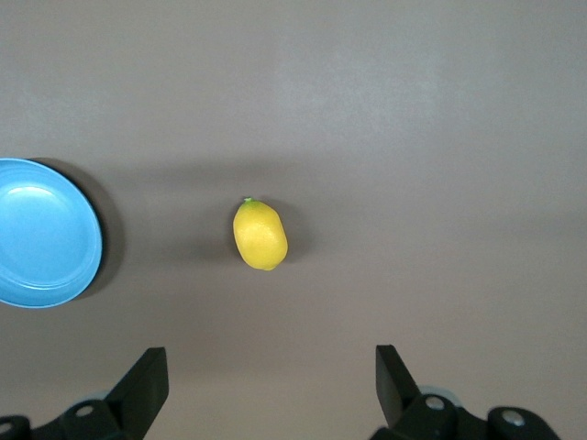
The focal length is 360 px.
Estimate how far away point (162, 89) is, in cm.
42.6
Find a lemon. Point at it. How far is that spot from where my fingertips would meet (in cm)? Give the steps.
Where the fingertips would meet: pixel (272, 350), depth ≈ 16.4 cm
Lemon: pixel (259, 235), depth ≈ 41.5 cm
Forward = object depth − fingertip depth = 41.5 − 16.4 = 25.1 cm
Right of the fingertips ≈ -3.2 cm
Down from the fingertips ≈ -4.4 cm
Total distance = √(forward² + right² + down²) = √(25.1² + (-3.2)² + (-4.4)²) = 25.7 cm
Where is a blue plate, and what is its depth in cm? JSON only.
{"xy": [41, 234], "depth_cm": 46.2}
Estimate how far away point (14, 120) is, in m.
0.435
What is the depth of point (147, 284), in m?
0.488
